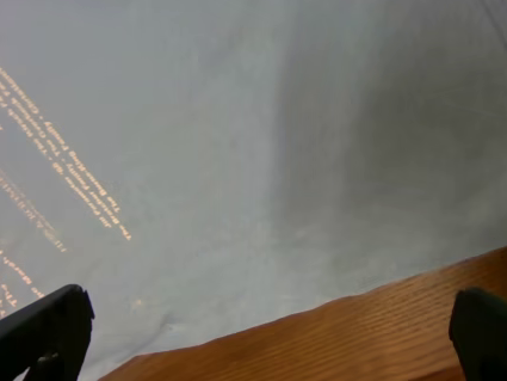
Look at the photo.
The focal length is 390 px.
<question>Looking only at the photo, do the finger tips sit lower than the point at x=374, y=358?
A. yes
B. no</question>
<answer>B. no</answer>
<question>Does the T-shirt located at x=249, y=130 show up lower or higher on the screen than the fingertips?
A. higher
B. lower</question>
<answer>A. higher</answer>
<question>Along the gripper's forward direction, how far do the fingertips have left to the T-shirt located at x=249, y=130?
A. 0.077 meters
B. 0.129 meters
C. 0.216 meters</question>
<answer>B. 0.129 meters</answer>
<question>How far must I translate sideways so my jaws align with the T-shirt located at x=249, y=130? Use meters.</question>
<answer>Left by 0.012 meters.</answer>
